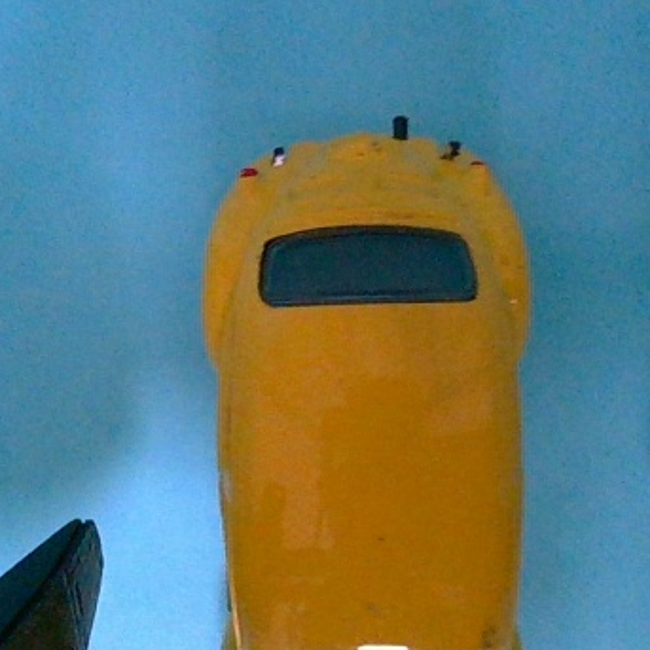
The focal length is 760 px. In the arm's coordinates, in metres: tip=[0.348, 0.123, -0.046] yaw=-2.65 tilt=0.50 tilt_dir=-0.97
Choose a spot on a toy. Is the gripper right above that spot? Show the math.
Toy: pixel (366, 469)
Spot straight below the gripper: (389, 526)
Error right in the picture ≈ -0.003 m
Error up in the picture ≈ 0.011 m
Picture right, in the arm's axes = (cos(yaw), sin(yaw)) = (cos(-2.65), sin(-2.65)) = (-0.882, -0.472)
Picture up, in the arm's axes = (-sin(yaw), cos(yaw)) = (0.472, -0.882)
Move = error right × picture right + error up × picture up = -0.003 × (-0.882, -0.472) + 0.011 × (0.472, -0.882) = (0.008, -0.008) m
Target = tip + move = (0.348, 0.123) + (0.008, -0.008) = (0.356, 0.115) m
Length of the move = √(0.008² + (-0.008)²) = 0.011 m
Lined up (within 0.02 m)? 0.011 < 0.02, so yes
